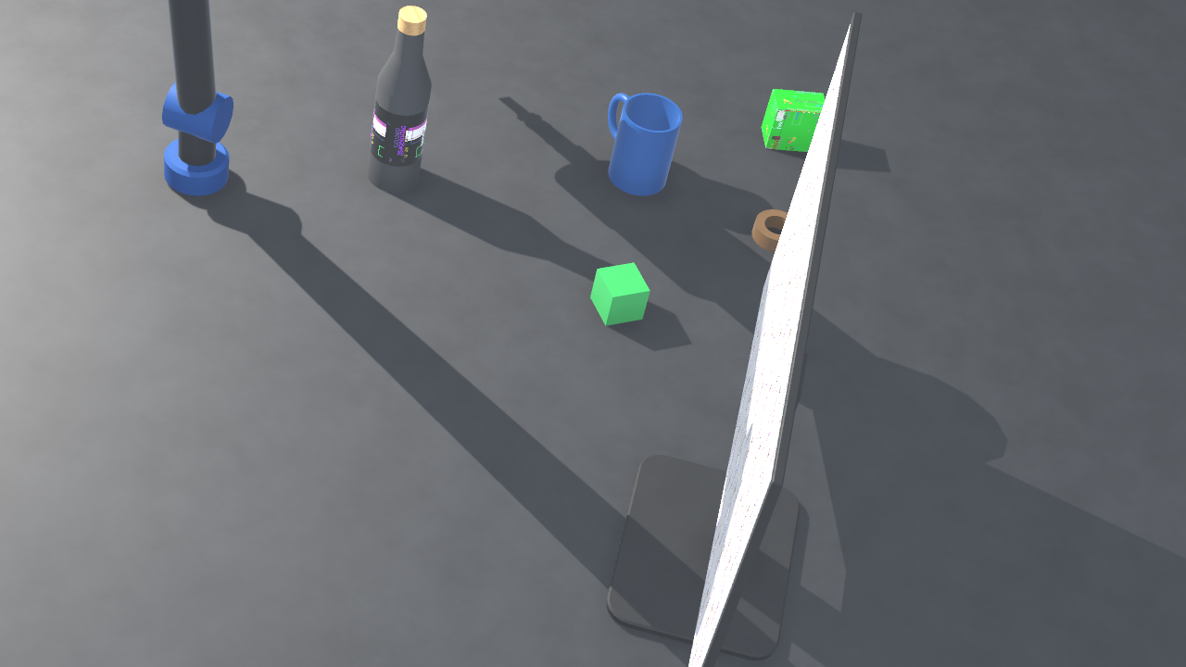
distance camera the monitor located at 757,461
Answer: 1.50 m
What depth does the camera see pixel 501,195 at?
Answer: 2.19 m
the depth at the cube located at 620,294?
Answer: 2.05 m
dist pixel 501,195 to pixel 871,243?
Answer: 0.44 m
Report the depth value at the box located at 791,119.
Answer: 2.30 m
Is it more than 0.9 m from the camera to the mug located at 643,142?
Answer: yes
When you look at this photo, can you tell me which of the two, pixel 871,243 or pixel 720,482, is positioned farther away from the camera that took it?
Answer: pixel 871,243
